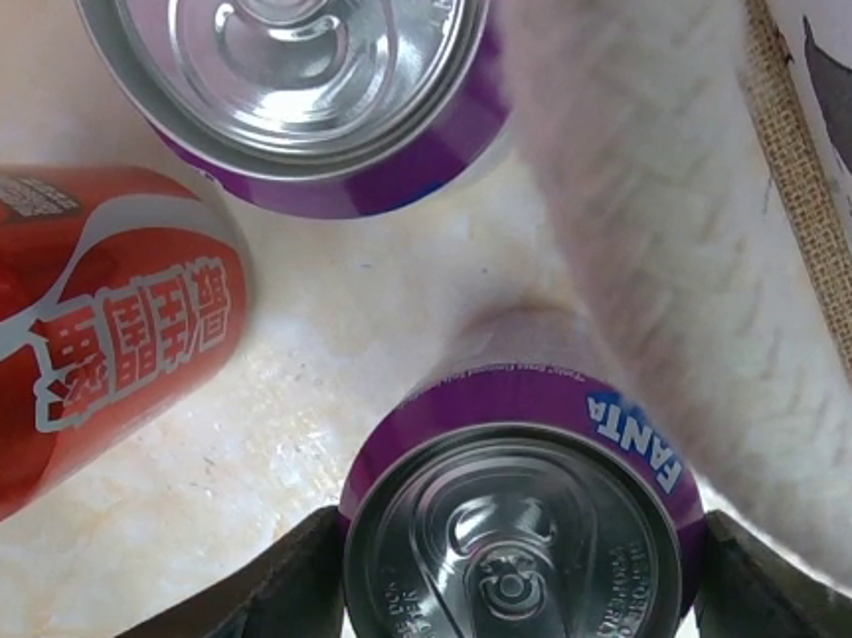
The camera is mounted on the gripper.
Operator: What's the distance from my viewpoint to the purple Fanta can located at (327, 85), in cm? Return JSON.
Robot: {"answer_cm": 10.2}
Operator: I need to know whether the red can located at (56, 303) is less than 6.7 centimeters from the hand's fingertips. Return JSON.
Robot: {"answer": false}
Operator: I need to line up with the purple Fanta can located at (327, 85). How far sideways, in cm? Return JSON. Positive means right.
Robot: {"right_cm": -2.7}
